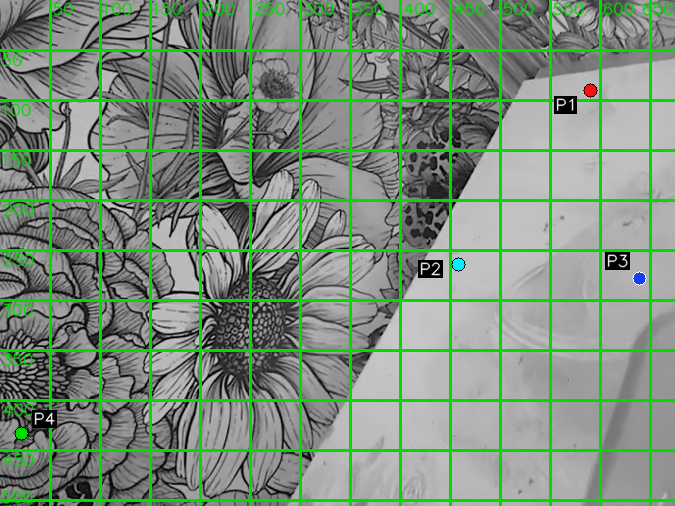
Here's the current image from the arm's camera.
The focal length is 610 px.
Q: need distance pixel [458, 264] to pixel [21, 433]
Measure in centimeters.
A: around 45.0 cm
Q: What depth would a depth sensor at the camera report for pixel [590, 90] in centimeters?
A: around 63.8 cm
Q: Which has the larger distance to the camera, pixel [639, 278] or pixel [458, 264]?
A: pixel [458, 264]
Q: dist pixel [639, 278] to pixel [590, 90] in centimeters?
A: around 25.7 cm
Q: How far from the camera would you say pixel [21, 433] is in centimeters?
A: around 65.1 cm
